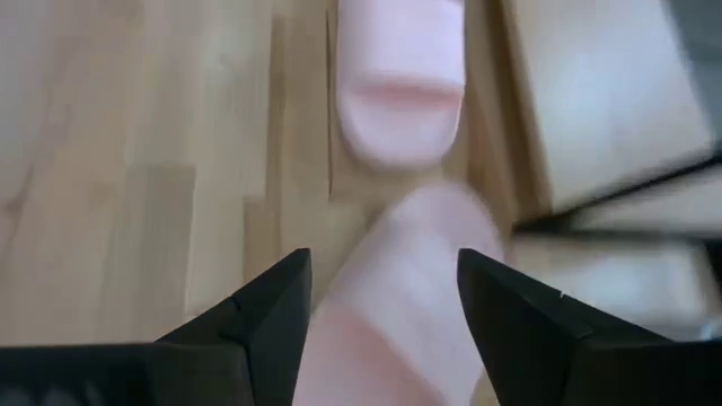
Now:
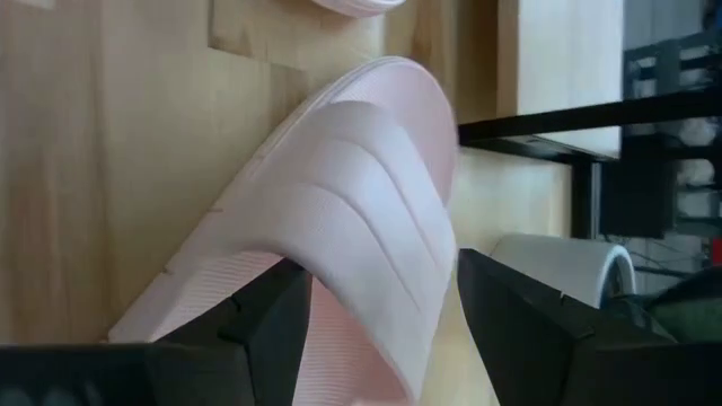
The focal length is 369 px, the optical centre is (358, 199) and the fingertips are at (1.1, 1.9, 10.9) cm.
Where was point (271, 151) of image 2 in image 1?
[351, 258]
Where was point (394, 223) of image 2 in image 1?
[422, 289]
